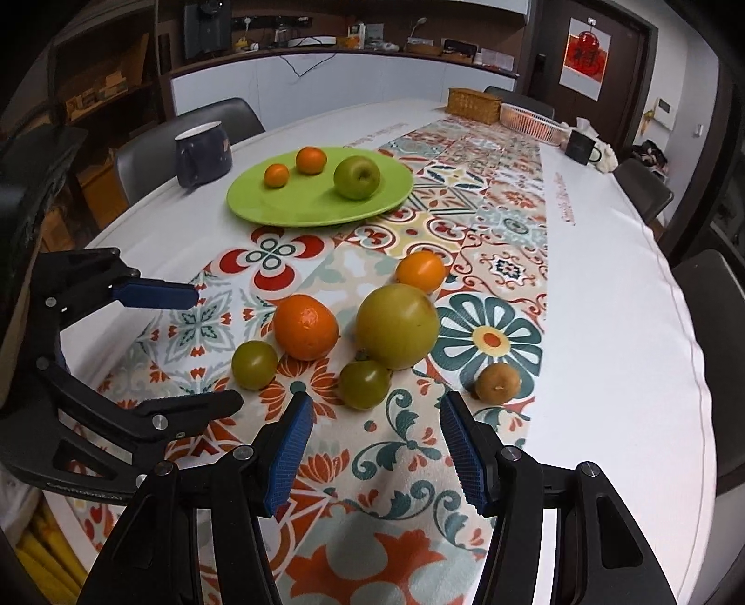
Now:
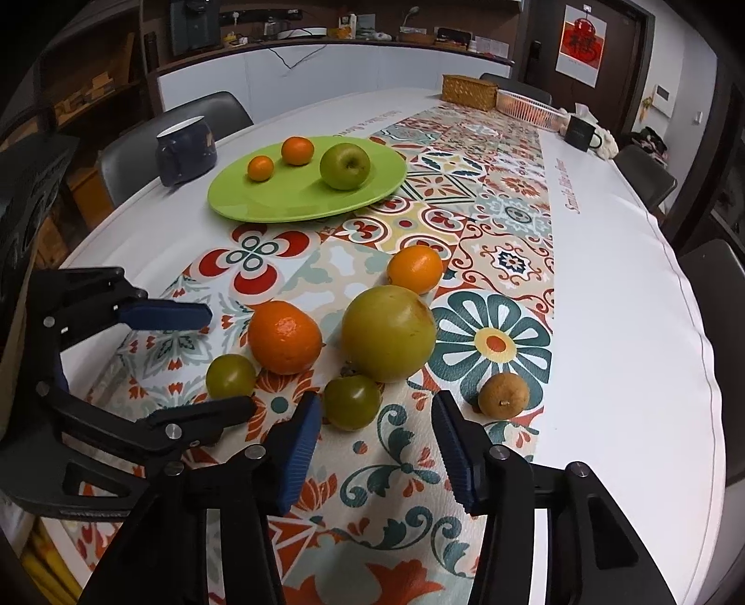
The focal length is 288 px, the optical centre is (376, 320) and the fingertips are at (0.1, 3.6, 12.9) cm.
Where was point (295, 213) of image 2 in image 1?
[310, 218]
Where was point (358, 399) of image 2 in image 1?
[370, 382]
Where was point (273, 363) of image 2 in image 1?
[296, 348]
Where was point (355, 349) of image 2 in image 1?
[368, 338]
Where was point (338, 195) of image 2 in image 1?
[350, 204]
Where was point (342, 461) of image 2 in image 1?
[354, 438]
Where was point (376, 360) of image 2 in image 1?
[387, 348]
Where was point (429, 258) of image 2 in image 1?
[433, 263]
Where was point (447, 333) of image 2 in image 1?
[448, 329]
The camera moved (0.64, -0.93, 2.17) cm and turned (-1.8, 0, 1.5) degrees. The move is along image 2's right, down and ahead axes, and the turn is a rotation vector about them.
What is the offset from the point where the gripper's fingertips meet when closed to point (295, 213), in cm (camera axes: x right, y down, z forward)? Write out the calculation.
Same point in image 1: (310, 218)
Lens distortion: too large to triangulate
Depth ≈ 22.1 cm
Right of the camera ≈ -6.8 cm
Down from the camera ≈ -8.9 cm
Offset = (right, down, depth) - fingertips = (-6.8, -8.9, 22.1) - (0.1, 3.6, 12.9) = (-6.9, -12.5, 9.2) cm
Would the fingertips close on that exact spot? no
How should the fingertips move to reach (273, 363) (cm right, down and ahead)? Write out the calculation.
Same point in image 1: (296, 348)
Lens distortion: too large to triangulate
Depth ≈ 13.4 cm
Right of the camera ≈ -5.1 cm
Down from the camera ≈ 2.1 cm
Offset = (right, down, depth) - fingertips = (-5.1, 2.1, 13.4) - (0.1, 3.6, 12.9) = (-5.2, -1.5, 0.5) cm
Would the fingertips close on that exact spot? no
